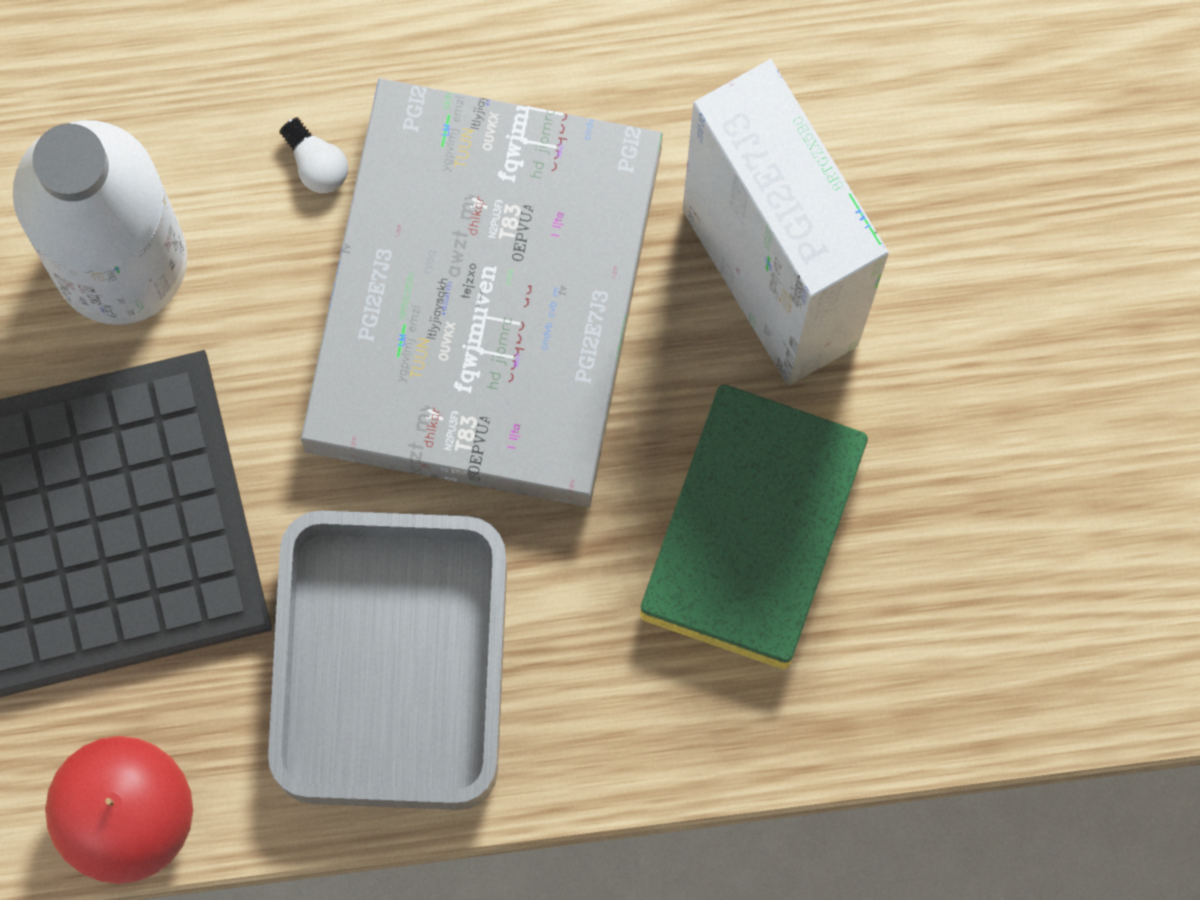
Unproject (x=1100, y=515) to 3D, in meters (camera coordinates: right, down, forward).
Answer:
(0.225, 0.029, 1.728)

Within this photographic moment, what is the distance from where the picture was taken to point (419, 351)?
1707 millimetres

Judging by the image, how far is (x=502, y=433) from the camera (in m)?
1.700

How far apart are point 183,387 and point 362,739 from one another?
6.96 inches

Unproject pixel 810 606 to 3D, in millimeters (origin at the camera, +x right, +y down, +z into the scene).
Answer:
(93, 69, 1693)

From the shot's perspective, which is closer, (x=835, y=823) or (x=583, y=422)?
(x=583, y=422)

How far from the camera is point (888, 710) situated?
67.38 inches

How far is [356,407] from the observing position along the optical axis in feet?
5.585

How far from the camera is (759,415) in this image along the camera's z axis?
1.708 metres

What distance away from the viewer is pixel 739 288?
1.719m

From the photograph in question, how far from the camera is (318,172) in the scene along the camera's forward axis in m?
1.734

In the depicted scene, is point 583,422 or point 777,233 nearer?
point 777,233

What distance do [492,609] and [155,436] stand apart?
0.172 m

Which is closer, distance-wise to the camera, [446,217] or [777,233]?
[777,233]

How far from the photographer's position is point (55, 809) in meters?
1.653

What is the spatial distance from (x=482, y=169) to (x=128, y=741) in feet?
0.983

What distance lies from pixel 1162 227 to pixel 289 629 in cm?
43.7
